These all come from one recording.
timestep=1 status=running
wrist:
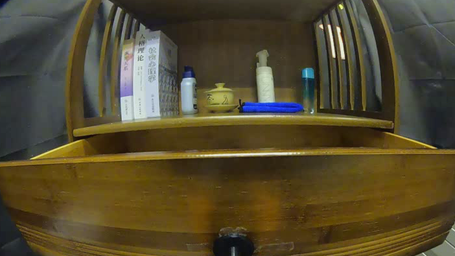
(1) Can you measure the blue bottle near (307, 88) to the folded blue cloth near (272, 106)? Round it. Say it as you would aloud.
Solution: fourteen centimetres
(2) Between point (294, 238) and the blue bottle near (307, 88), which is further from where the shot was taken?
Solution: the blue bottle near (307, 88)
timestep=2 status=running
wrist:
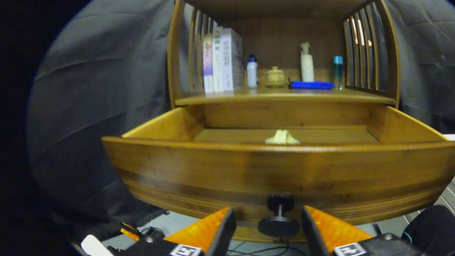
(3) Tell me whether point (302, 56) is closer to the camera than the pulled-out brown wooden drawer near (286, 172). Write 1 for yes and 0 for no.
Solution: 0
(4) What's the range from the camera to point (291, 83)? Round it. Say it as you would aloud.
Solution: forty-nine centimetres
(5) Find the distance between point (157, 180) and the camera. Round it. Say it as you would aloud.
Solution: nineteen centimetres
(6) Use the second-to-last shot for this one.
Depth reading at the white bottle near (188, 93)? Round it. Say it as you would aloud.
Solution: fifty centimetres
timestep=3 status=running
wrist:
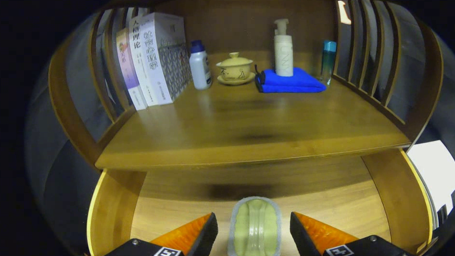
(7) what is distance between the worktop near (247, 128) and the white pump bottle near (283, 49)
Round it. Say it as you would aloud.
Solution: twenty-five centimetres
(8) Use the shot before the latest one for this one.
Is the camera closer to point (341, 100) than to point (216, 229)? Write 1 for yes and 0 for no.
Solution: 0
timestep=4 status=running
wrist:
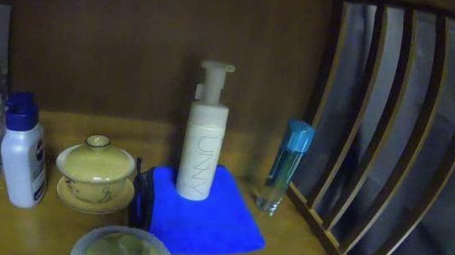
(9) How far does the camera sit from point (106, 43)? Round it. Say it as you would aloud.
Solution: thirty centimetres
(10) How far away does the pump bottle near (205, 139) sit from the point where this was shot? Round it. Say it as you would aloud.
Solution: twenty-nine centimetres
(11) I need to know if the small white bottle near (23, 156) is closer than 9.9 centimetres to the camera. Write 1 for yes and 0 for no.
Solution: 0
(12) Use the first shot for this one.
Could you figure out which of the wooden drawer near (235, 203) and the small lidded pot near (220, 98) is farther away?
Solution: the small lidded pot
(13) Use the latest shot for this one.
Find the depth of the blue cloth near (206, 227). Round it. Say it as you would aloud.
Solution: twenty-six centimetres
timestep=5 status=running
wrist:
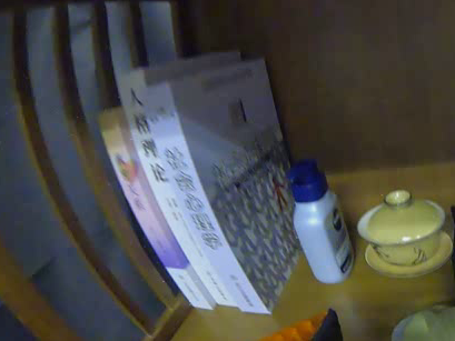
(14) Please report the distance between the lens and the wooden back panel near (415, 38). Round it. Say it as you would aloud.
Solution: thirty-one centimetres
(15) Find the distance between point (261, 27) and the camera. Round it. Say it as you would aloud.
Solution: thirty-nine centimetres
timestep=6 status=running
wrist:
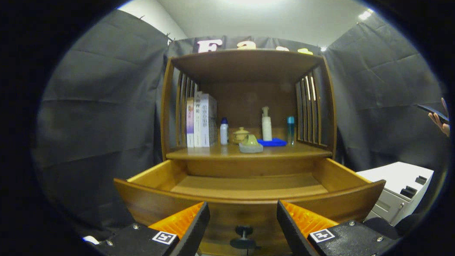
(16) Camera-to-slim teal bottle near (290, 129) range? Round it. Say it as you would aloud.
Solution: sixty-one centimetres
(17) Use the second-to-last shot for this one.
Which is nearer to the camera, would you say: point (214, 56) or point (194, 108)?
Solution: point (194, 108)
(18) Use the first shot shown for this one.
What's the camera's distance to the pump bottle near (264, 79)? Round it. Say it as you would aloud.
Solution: fifty-three centimetres
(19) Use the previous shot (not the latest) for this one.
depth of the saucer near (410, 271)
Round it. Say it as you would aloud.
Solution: twenty-nine centimetres
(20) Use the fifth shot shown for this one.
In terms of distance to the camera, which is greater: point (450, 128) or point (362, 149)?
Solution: point (362, 149)
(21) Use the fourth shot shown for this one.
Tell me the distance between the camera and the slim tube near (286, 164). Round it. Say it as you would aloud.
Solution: thirty-three centimetres
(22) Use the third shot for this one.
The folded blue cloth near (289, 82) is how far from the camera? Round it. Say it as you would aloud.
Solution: twenty-nine centimetres
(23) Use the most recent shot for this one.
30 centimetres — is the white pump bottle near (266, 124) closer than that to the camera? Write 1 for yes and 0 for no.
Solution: 0
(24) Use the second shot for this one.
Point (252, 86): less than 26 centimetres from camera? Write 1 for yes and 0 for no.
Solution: 0
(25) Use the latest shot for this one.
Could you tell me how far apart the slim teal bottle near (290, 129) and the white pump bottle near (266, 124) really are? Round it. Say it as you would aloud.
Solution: twelve centimetres
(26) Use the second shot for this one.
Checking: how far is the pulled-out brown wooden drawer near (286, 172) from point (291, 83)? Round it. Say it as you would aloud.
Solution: forty-four centimetres
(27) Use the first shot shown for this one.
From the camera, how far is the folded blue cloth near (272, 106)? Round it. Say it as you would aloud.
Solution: forty-seven centimetres
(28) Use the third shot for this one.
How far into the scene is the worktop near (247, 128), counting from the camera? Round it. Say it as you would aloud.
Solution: twenty-one centimetres
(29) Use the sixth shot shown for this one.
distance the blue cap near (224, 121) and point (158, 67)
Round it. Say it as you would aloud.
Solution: one hundred centimetres
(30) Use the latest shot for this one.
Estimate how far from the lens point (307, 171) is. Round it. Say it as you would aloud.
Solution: forty-three centimetres
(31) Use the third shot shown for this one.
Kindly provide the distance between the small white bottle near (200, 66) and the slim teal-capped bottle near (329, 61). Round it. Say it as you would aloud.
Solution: thirty centimetres
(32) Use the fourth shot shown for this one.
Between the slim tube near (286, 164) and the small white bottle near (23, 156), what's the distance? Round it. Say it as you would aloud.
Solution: twenty-nine centimetres
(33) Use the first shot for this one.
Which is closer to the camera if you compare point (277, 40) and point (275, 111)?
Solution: point (275, 111)
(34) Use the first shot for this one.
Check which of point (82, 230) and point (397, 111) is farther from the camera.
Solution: point (397, 111)
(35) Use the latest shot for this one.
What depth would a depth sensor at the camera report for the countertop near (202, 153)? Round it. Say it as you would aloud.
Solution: forty-four centimetres
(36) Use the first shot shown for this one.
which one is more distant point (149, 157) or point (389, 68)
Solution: point (389, 68)
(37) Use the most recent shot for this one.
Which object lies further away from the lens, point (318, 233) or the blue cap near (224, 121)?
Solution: the blue cap near (224, 121)
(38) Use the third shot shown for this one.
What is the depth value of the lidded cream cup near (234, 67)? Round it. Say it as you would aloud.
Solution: thirty-one centimetres
